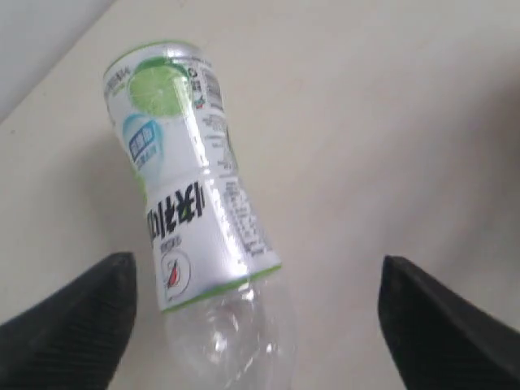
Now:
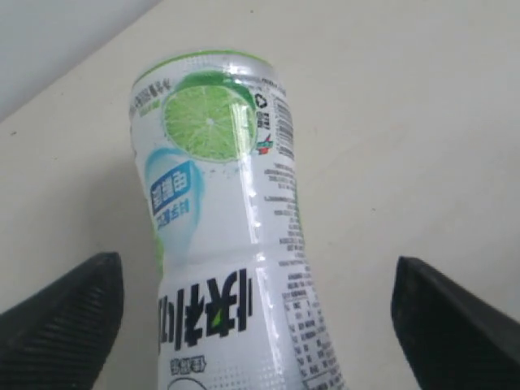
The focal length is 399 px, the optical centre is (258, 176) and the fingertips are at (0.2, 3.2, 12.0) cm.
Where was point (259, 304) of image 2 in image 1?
[208, 199]
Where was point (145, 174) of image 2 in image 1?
[123, 135]
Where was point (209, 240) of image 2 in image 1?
[172, 168]
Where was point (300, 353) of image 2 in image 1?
[237, 224]
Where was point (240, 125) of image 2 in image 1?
[180, 91]
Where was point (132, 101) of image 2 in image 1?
[104, 87]
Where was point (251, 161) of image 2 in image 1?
[192, 114]
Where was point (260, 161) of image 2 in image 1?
[198, 113]
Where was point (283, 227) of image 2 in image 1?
[219, 155]
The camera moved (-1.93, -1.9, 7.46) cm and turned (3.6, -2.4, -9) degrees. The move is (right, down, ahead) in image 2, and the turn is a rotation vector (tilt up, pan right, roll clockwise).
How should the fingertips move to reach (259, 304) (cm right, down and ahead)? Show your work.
Same point in image 1: (208, 199)
Lens distortion: small
Without the rotation = (208, 199) rotated by (-3.6, 2.4, 9) degrees = (220, 217)
Shift in y = 217 - 304 = -87 px
Pixels from centre = 217 - 176 = 41 px
Depth = (focal length × move down - pixels from centre × move ahead) / shift = (399 × (-1.9) - 41 × 7.46) / (-87) = (-758.1 - 305.86) / (-87) = -1063.96 / (-87) = 12.2 cm
Right of the camera = (x - centre x) × depth / focal length = (259 - 258) × 12.2 / 399 = 0.0 cm
Down from the camera = (y - centre y) × depth / focal length = (304 - 176) × 12.2 / 399 = 3.9 cm
From the fingertips = (right, down, depth) - fingertips = (0.0, 3.9, 12.2) - (0.2, 3.2, 12.0) = (-0.2, 0.7, 0.2) cm
Between the fingers? yes
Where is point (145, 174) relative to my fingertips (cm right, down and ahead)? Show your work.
Same point in image 1: (123, 135)
Lens distortion: small
Without the rotation = (123, 135) rotated by (-3.6, 2.4, 9) degrees = (148, 142)
Shift in y = 142 - 174 = -32 px
Pixels from centre = 142 - 176 = -34 px
Depth = (focal length × move down - pixels from centre × move ahead) / shift = (399 × (-1.9) - (-34) × 7.46) / (-32) = (-758.1 - (-253.64)) / (-32) = -504.46 / (-32) = 15.8 cm
Right of the camera = (x - centre x) × depth / focal length = (145 - 258) × 15.8 / 399 = -4.5 cm
Down from the camera = (y - centre y) × depth / focal length = (174 - 176) × 15.8 / 399 = -0.1 cm
From the fingertips = (right, down, depth) - fingertips = (-4.5, -0.1, 15.8) - (0.2, 3.2, 12.0) = (-4.7, -3.3, 3.8) cm
Between the fingers? no
